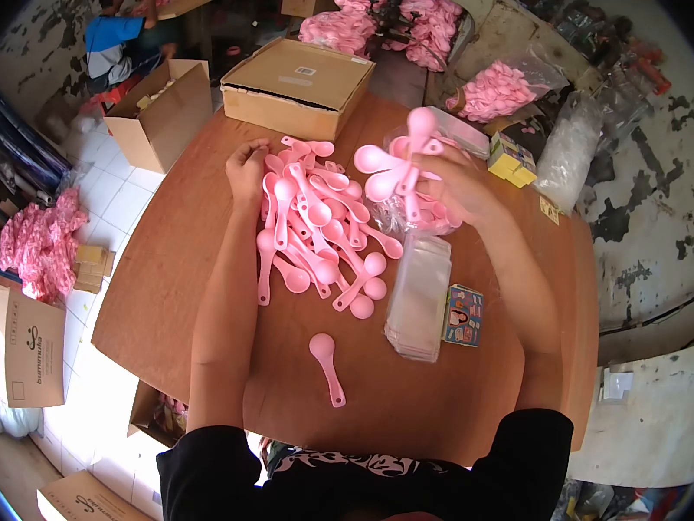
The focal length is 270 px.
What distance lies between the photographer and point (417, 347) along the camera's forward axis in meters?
0.39

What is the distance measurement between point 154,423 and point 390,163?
1213 mm

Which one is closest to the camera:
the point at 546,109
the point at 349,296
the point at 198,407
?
the point at 198,407

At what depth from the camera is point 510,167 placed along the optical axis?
578 mm

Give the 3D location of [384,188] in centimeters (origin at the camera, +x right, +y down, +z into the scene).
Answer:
(4.7, -9.0, 32.7)

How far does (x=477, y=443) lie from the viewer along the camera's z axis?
36.7 cm

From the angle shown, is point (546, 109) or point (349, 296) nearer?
point (349, 296)

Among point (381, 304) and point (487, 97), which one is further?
point (487, 97)

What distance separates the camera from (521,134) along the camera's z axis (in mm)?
829

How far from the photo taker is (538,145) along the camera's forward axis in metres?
0.86

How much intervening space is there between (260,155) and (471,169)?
300mm

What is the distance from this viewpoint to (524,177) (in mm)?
584

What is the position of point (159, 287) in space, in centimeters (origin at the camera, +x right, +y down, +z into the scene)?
(-29.6, 4.0, 34.9)

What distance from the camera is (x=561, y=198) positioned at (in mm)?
611

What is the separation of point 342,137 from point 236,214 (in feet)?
1.01

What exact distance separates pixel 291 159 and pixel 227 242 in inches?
7.53

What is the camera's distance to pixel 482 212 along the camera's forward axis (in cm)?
28.1

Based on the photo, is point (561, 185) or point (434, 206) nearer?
point (434, 206)

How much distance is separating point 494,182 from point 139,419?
136.8 centimetres

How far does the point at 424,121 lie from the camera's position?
28.1cm

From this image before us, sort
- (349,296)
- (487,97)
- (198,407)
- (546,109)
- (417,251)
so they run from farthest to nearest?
(546,109) → (487,97) → (417,251) → (349,296) → (198,407)

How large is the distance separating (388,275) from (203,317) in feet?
0.95

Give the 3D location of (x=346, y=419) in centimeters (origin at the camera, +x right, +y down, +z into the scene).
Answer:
(0.0, 23.9, 35.4)
